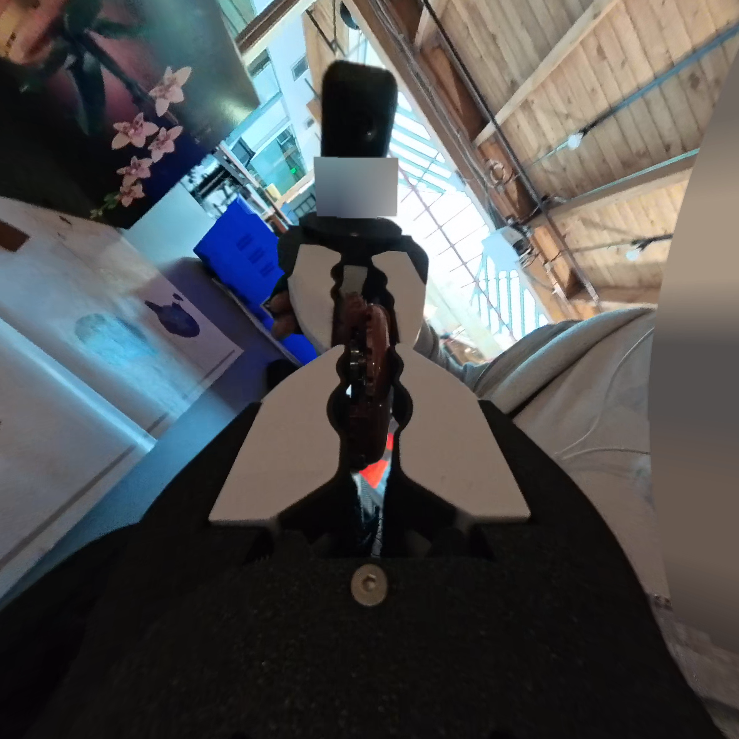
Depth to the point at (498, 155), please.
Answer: Approx. 148 inches.
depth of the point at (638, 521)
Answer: Approx. 7 inches.
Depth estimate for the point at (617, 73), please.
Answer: Approx. 93 inches.
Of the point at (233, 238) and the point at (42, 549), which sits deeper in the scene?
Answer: The point at (233, 238).
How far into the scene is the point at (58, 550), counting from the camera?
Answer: Approx. 4 inches.
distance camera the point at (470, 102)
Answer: Approx. 142 inches.
